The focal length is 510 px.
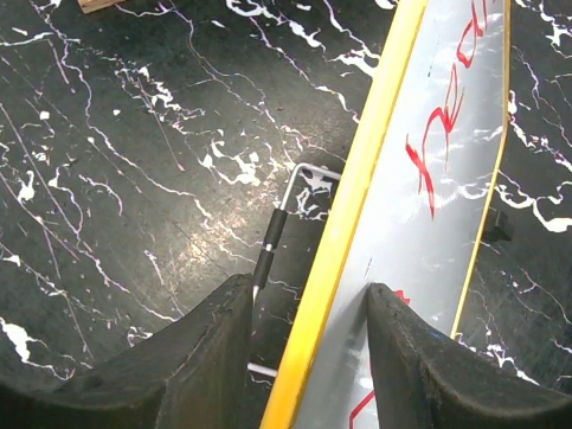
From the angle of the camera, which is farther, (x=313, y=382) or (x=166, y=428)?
(x=313, y=382)

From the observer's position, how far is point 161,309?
36.0 centimetres

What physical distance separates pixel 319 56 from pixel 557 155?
0.702 feet

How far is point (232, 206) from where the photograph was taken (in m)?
0.38

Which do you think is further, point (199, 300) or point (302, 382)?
point (199, 300)

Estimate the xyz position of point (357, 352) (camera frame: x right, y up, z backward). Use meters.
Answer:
(0.020, -0.039, -0.143)

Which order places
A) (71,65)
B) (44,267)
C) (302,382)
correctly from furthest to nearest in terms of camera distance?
(71,65) → (44,267) → (302,382)

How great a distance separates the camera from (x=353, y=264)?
12.5 centimetres

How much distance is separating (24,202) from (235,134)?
6.01 inches

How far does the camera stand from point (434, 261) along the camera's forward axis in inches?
8.25

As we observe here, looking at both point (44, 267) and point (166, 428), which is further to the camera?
point (44, 267)

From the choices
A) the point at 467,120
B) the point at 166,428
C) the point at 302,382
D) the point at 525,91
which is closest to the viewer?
the point at 166,428

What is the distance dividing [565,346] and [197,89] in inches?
13.75

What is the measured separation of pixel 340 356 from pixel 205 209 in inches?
10.14

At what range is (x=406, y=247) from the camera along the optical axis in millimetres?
168

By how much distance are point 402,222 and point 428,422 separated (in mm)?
100

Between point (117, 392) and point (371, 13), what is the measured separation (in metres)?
0.40

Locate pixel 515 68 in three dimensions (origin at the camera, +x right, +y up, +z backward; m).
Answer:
(0.194, 0.123, -0.423)

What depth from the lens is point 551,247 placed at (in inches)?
15.79

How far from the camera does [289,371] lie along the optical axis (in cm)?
11.0

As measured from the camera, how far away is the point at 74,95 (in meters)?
0.38

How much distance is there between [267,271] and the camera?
0.37 metres

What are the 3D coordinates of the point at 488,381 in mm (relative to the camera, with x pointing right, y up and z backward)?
(31, -25, -74)
